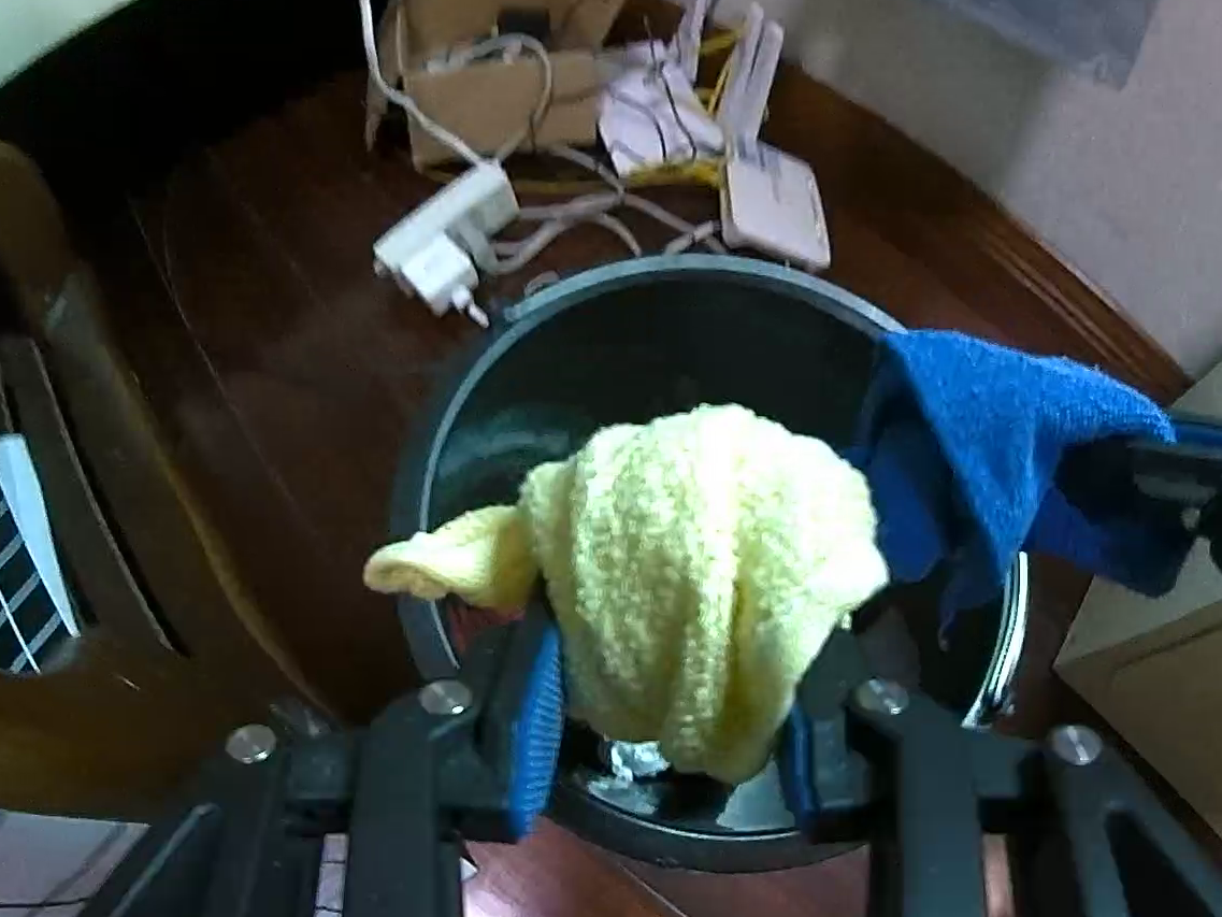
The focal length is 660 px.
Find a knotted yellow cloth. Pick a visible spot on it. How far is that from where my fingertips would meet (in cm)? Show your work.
Where the fingertips would meet: at (660, 578), depth ≈ 13.1 cm
Knotted yellow cloth: at (701, 549), depth ≈ 8.5 cm
Forward = object depth − fingertip depth = 8.5 − 13.1 = -4.6 cm
Right of the fingertips ≈ 0.5 cm
Down from the fingertips ≈ -1.6 cm
Distance = √(forward² + right² + down²) = √((-4.6)² + 0.5² + (-1.6)²) = 4.9 cm
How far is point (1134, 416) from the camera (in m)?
0.11
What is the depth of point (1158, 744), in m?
0.39
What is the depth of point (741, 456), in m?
0.10
